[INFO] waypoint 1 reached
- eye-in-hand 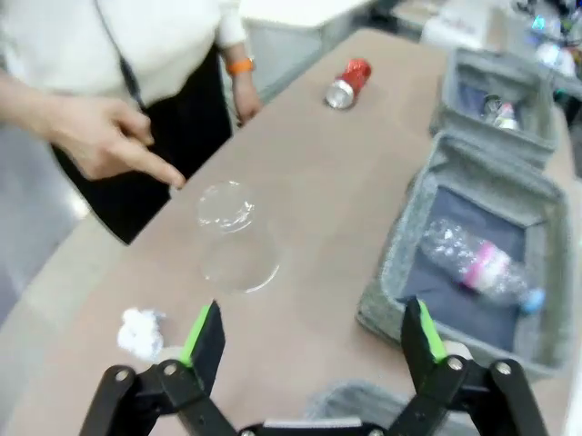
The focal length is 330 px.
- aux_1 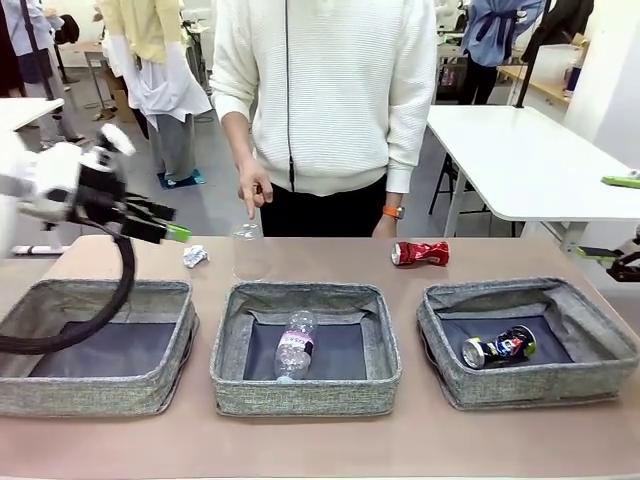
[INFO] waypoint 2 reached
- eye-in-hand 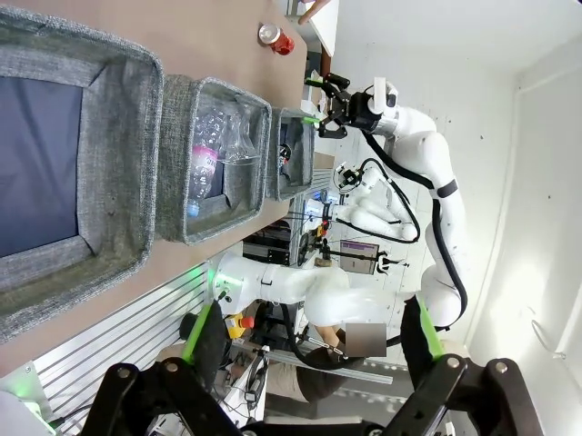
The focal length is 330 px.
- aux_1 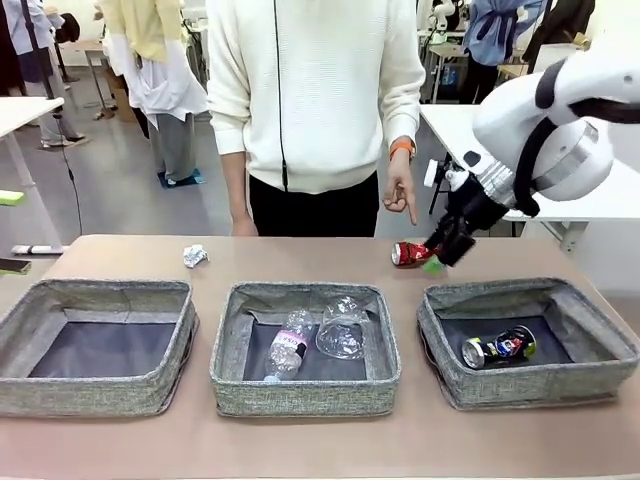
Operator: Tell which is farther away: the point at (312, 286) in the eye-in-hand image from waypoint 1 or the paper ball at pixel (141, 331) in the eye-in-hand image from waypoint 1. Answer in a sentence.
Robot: Measured from the camera, the farther of the point at (312, 286) in the eye-in-hand image from waypoint 1 and the paper ball at pixel (141, 331) in the eye-in-hand image from waypoint 1 is the point at (312, 286) in the eye-in-hand image from waypoint 1.
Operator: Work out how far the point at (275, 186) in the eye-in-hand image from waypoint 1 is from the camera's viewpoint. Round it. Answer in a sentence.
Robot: The point at (275, 186) in the eye-in-hand image from waypoint 1 is at a depth of 18 in.
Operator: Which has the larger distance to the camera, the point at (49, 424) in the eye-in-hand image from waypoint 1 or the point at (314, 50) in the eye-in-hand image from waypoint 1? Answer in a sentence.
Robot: Between the point at (314, 50) in the eye-in-hand image from waypoint 1 and the point at (49, 424) in the eye-in-hand image from waypoint 1, the one that lies farther from the camera is the point at (314, 50) in the eye-in-hand image from waypoint 1.
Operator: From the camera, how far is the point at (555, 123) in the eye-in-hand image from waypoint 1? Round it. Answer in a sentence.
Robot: In camera coordinates, the point at (555, 123) in the eye-in-hand image from waypoint 1 has a depth of 17 in.
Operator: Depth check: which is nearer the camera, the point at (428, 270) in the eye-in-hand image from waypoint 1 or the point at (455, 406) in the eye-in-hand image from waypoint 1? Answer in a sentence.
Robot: Between the point at (428, 270) in the eye-in-hand image from waypoint 1 and the point at (455, 406) in the eye-in-hand image from waypoint 1, the one closer to the camera is the point at (455, 406) in the eye-in-hand image from waypoint 1.
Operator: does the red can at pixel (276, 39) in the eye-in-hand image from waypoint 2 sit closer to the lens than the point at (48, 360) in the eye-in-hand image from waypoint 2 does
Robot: no
